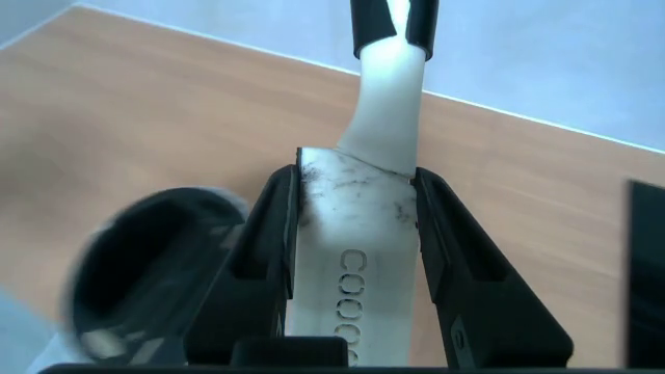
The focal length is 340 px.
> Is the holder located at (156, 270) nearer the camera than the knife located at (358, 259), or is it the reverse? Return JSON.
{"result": "knife"}
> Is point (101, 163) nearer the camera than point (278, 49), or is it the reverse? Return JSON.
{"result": "point (101, 163)"}
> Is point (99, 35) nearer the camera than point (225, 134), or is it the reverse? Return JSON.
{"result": "point (225, 134)"}
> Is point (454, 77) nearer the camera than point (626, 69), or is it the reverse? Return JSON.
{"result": "point (626, 69)"}
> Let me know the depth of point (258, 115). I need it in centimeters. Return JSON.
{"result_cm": 68.3}
